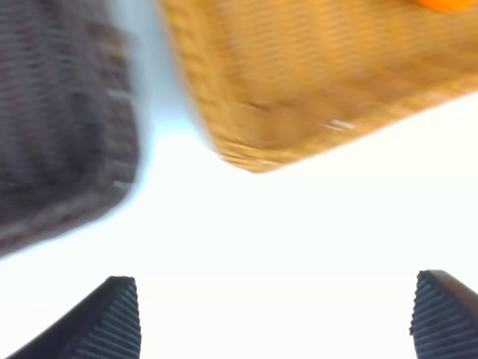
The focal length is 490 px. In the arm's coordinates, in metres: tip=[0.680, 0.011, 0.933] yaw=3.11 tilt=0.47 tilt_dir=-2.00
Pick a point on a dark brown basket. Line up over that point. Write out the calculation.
Dark brown basket: at (69, 154)
Going straight down, the gripper lands at: (206, 222)
Gap right in the image ~ -0.085 m
Gap up in the image ~ 0.043 m
Image right, in the arm's axes = (cos(yaw), sin(yaw)) = (cos(3.11), sin(3.11)) = (-1.000, 0.032)
Image up, in the arm's axes = (-sin(yaw), cos(yaw)) = (-0.032, -1.000)
Move = gap right * image right + gap up * image up = -0.085 * (-1.000, 0.032) + 0.043 * (-0.032, -1.000) = (0.084, -0.046) m
Target = tip + move = (0.680, 0.011) + (0.084, -0.046) = (0.764, -0.035) m
Distance to move = sqrt(0.084**2 + (-0.046)**2) = 0.096 m
Already lined up (within 0.02 m)? 0.096 >= 0.02, so no
